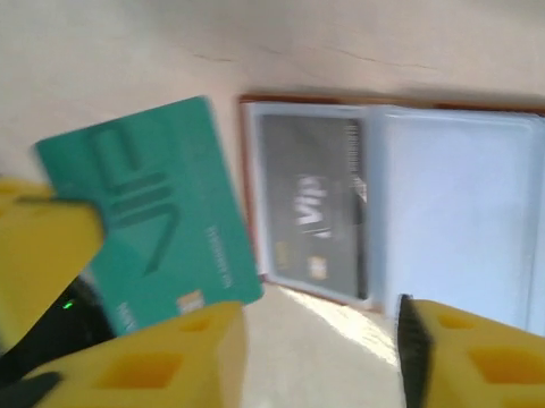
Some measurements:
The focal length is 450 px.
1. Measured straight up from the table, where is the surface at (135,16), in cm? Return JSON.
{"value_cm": 0.0}
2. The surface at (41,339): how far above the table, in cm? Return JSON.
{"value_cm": 4.7}
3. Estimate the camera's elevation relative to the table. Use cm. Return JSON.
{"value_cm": 17.0}
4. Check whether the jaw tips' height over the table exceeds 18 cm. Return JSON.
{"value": false}
